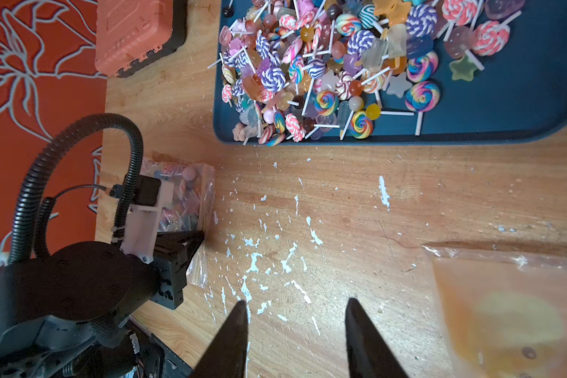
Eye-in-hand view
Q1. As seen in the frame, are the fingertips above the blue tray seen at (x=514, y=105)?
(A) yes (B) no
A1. B

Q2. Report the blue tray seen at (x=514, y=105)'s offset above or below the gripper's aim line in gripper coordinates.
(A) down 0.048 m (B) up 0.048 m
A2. B

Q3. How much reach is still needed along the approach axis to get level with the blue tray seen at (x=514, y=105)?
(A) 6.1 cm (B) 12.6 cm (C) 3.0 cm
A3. B

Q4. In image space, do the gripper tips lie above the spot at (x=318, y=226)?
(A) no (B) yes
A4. A

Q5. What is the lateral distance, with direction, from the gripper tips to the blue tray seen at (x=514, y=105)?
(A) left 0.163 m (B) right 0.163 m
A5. B

